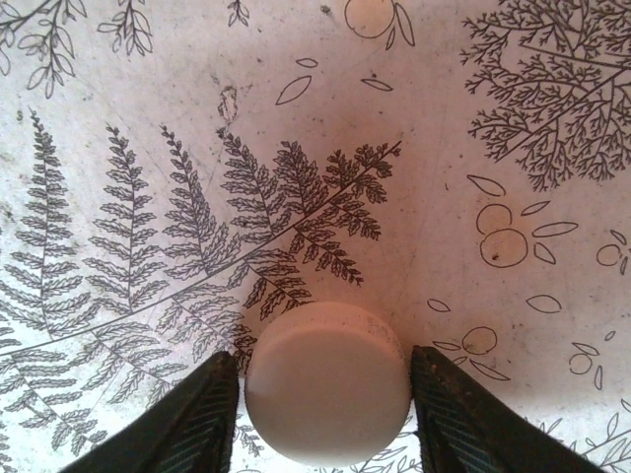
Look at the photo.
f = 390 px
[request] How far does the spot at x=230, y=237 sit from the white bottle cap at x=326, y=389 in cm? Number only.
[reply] 4.2
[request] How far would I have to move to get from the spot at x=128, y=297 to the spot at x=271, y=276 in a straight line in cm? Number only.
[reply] 3.7
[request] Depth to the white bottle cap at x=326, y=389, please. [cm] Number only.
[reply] 8.7
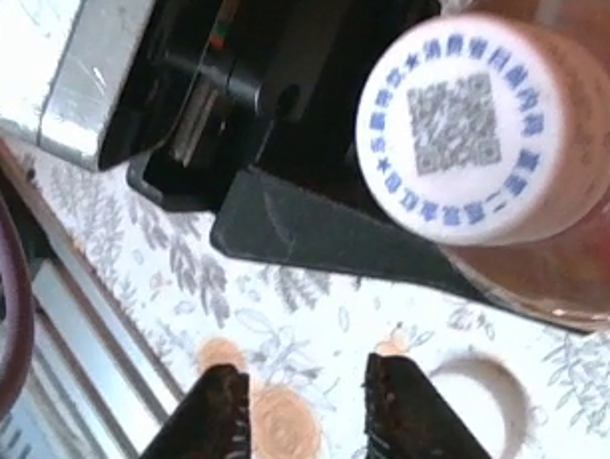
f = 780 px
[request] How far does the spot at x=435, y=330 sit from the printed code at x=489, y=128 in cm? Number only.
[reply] 22.0
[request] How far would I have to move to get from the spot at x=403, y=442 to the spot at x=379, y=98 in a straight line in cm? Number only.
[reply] 4.4
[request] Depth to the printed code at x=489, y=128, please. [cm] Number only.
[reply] 9.2
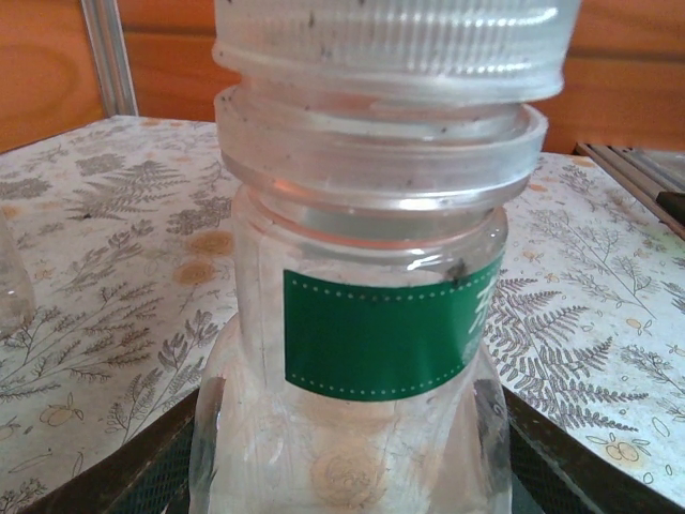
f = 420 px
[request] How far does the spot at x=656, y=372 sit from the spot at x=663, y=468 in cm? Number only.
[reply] 6.5
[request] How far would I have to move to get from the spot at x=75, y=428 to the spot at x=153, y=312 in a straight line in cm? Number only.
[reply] 8.0
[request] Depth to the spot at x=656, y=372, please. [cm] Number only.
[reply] 22.2
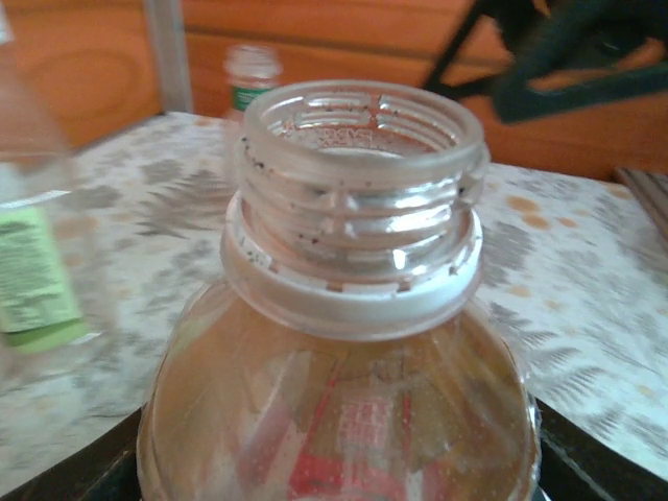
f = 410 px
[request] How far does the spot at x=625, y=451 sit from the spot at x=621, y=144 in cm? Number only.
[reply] 50.8
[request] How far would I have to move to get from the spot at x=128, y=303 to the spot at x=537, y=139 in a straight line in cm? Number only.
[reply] 58.2
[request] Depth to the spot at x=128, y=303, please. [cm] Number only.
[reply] 30.7
